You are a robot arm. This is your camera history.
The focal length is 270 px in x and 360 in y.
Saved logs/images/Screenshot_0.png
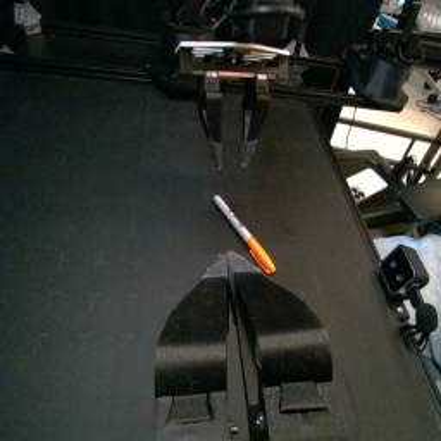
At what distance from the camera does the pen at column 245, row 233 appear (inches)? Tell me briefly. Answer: It's 17.0 inches away.
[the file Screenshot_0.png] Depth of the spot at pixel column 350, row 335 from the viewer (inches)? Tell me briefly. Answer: It's 14.8 inches away.
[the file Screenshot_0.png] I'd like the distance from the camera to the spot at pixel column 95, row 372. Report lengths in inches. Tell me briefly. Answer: About 12.0 inches.
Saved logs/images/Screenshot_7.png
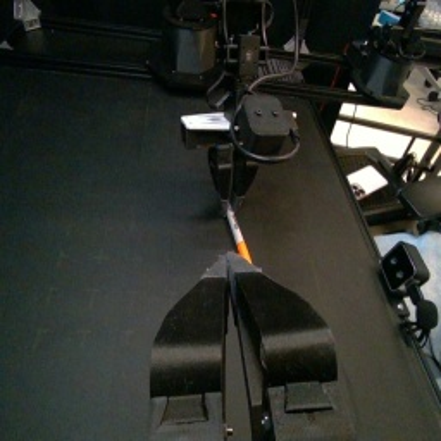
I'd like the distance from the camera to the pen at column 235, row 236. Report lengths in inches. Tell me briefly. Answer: Roughly 16.7 inches.
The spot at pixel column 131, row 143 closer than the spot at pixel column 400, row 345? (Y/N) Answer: N.
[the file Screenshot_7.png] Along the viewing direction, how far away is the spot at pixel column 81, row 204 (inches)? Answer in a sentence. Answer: The camera is 16.8 inches from the spot at pixel column 81, row 204.
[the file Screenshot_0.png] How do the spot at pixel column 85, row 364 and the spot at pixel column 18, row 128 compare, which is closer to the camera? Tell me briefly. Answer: The spot at pixel column 85, row 364 is closest.
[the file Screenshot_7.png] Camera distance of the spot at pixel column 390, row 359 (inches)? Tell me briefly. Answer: I'd say 14.2 inches.
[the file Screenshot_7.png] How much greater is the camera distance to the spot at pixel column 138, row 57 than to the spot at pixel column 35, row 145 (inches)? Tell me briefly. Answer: The gap is 9.1 inches.
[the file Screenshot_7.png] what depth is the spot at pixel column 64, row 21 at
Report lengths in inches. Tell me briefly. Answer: Close to 29.3 inches.
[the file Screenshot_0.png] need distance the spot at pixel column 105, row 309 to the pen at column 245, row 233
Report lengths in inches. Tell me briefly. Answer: Best guess: 8.6 inches.
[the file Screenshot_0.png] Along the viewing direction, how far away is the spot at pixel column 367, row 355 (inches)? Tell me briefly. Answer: Looks like 14.3 inches.
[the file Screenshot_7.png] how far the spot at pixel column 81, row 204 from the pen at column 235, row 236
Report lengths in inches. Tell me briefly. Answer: Just about 9.7 inches.
